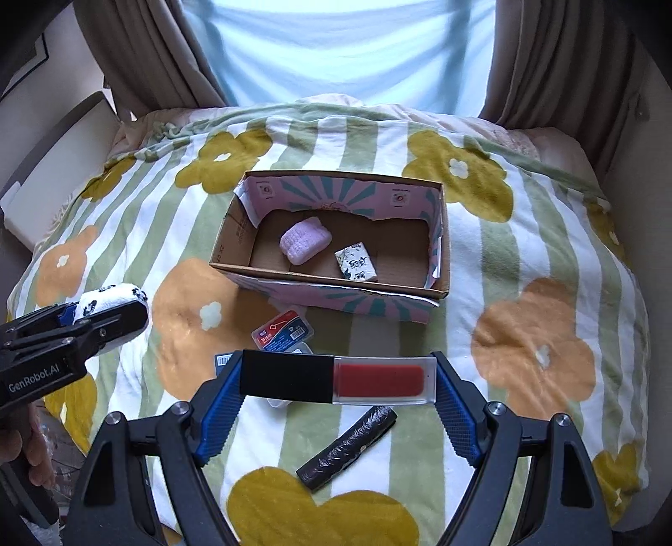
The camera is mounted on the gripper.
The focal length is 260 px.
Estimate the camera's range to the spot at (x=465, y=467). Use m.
About 0.240 meters.

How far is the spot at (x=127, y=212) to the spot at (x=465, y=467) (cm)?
Around 85.2 centimeters, point to point.

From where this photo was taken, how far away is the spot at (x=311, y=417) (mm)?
Maybe 306 millimeters.

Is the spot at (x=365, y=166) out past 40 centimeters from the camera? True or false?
True.

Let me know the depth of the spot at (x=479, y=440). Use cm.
It's 6.1 centimeters away.

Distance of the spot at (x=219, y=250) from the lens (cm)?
Somewhere near 33.5 centimeters.

